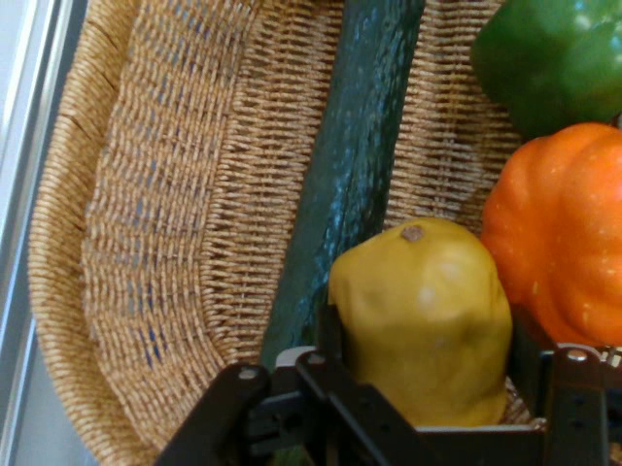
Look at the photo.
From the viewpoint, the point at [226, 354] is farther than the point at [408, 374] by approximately 4 inches.
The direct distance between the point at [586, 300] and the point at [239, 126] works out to 7 inches.
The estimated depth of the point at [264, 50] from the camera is 12 inches.
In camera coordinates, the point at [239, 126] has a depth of 12 inches.
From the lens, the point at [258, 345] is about 11 inches away.
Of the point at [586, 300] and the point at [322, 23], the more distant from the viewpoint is the point at [322, 23].
